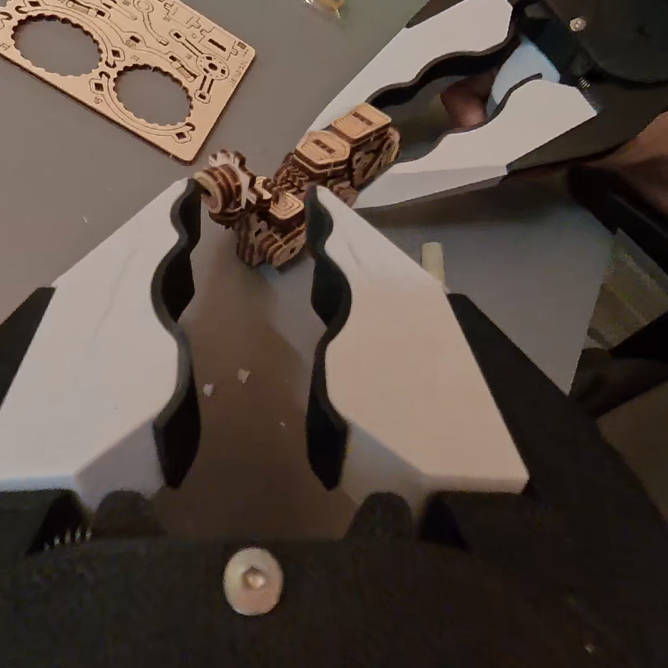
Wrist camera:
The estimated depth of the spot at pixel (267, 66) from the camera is 23.6 cm.
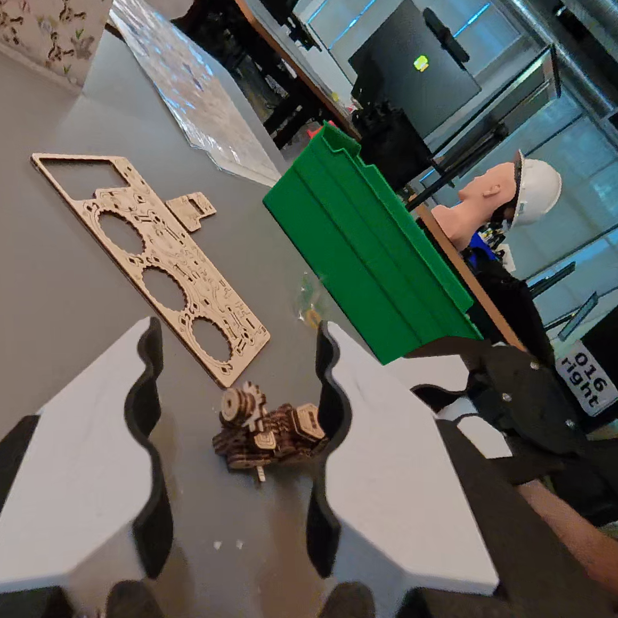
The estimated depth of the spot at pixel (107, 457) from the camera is 7.4 cm.
